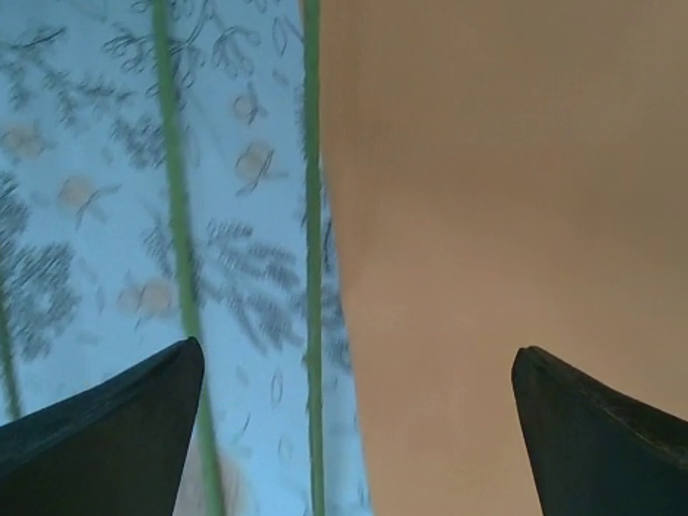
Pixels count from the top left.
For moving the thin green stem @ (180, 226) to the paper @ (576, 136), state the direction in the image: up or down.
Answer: up
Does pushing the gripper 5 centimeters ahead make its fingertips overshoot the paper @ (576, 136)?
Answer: nope
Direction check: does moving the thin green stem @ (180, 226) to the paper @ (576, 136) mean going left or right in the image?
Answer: right
